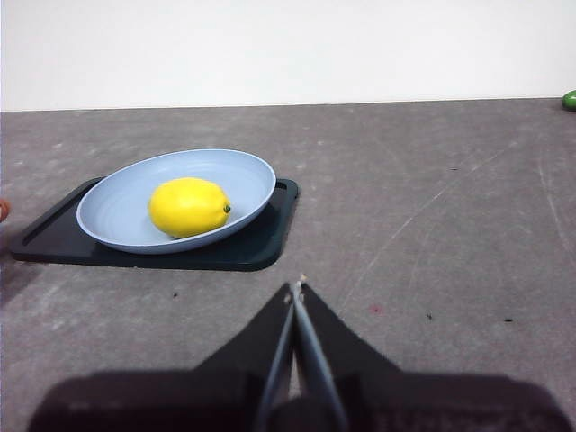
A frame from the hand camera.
1. Estimate the distance from the camera to point (x=141, y=312).
around 12.4 inches
2. Quick check: how far is point (x=85, y=228) from point (x=407, y=300)?
around 11.2 inches
3. Estimate how far from the lens point (x=190, y=314) is.
around 12.2 inches
4. Where along the depth axis is point (x=372, y=48), counting from the camera?
around 27.5 inches
5. Where along the depth axis is point (x=61, y=130), counting from the camera?
around 28.0 inches
